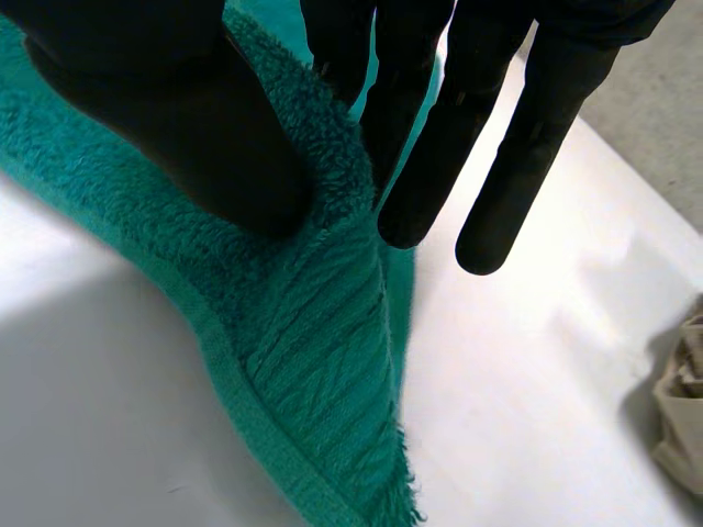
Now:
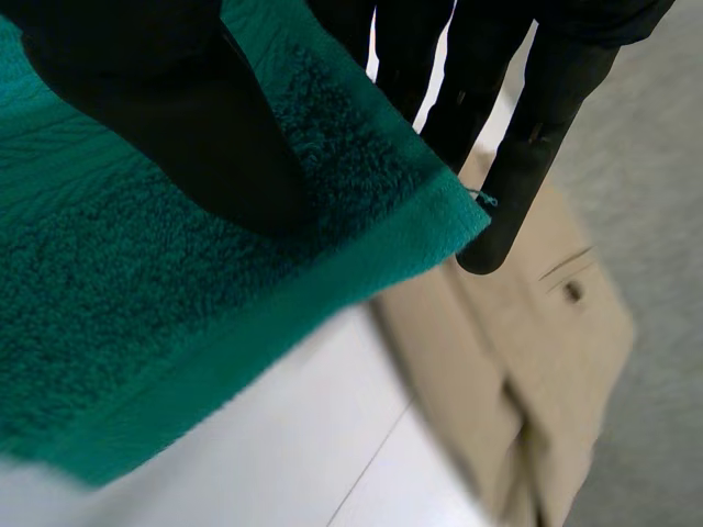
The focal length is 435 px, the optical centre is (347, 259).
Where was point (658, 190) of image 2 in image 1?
out of view
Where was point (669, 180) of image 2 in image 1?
out of view
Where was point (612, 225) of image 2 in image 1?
out of view
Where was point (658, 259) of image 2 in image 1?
out of view
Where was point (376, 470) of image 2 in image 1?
out of view
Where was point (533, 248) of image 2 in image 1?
out of view
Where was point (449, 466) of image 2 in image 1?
out of view
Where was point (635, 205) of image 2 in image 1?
out of view
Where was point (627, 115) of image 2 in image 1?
out of view
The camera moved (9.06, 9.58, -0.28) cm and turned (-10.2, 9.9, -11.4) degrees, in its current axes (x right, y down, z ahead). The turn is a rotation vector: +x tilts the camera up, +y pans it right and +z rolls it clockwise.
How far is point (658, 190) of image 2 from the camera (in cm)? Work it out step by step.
In image 1: out of view, so can't triangulate
Estimated depth ≈ 53.6 cm
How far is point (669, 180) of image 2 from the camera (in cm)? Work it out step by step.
In image 1: out of view, so can't triangulate
Estimated depth ≈ 52.5 cm
